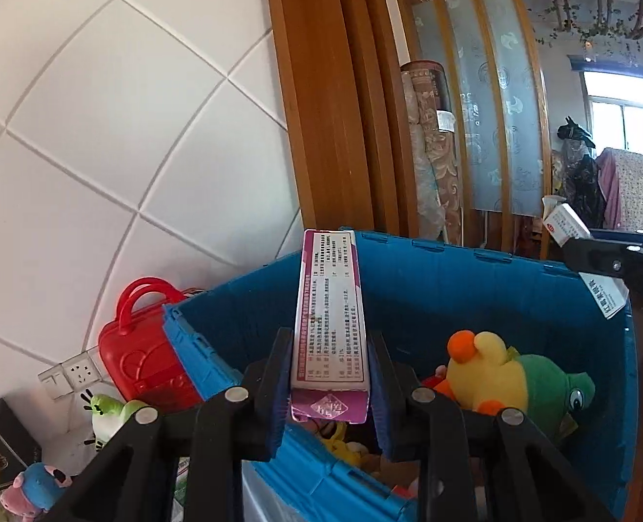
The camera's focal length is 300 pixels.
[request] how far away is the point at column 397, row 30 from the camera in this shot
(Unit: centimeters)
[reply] I'd say 113.6 centimeters.
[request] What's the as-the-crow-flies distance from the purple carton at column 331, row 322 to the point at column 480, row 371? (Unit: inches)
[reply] Straight line: 9.9 inches.
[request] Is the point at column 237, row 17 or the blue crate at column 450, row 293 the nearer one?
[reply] The nearer one is the blue crate at column 450, row 293.
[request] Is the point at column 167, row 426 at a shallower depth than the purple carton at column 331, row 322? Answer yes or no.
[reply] Yes.
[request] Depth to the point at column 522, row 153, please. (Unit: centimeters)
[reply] Around 110.5 centimeters.
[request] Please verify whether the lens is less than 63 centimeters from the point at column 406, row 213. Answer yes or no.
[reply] No.
